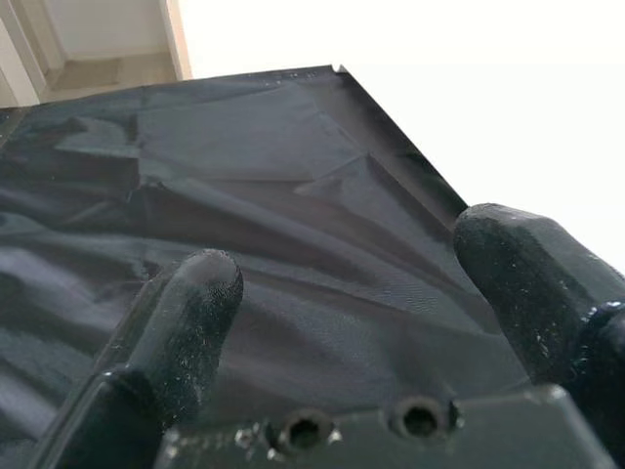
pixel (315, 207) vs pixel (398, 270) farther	pixel (315, 207)
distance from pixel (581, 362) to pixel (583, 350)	0.002 m
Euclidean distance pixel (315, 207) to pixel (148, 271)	0.122 m
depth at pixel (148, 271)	0.215 m
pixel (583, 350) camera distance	0.061 m
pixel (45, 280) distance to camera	0.205 m
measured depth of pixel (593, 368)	0.061 m
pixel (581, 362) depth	0.062 m
